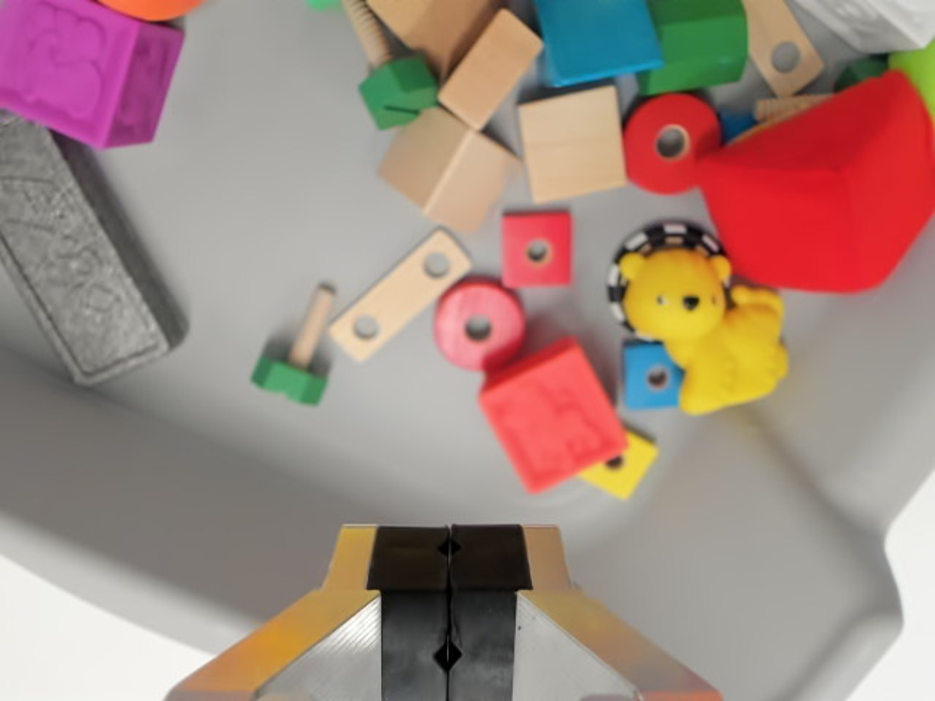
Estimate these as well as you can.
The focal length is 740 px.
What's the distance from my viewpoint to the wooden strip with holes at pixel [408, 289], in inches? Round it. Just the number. 15
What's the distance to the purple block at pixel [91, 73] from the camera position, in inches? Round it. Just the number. 12
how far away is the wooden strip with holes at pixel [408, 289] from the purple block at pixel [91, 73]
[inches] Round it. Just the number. 7
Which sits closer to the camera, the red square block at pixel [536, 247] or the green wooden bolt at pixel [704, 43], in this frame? green wooden bolt
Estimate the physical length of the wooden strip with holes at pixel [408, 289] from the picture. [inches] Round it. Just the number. 3
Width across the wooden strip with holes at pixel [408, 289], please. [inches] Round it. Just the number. 1
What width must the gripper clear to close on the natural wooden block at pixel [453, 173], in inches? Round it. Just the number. 2
